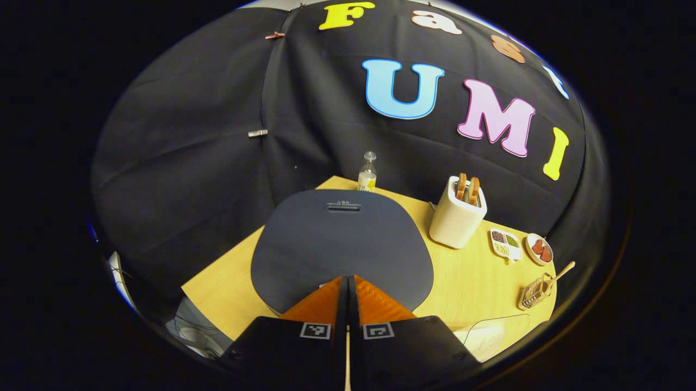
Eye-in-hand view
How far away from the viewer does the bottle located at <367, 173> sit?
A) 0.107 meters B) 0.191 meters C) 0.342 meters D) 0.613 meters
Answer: D
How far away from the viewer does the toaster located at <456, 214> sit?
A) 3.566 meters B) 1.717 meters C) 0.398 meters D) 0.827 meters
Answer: C
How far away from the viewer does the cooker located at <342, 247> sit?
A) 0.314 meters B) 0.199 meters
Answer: B
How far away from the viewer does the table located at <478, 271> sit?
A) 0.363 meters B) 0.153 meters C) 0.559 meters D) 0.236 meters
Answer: A
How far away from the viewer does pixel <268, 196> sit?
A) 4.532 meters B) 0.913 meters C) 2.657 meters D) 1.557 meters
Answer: B
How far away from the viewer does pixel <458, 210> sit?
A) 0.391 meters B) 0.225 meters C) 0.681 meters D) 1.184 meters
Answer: A
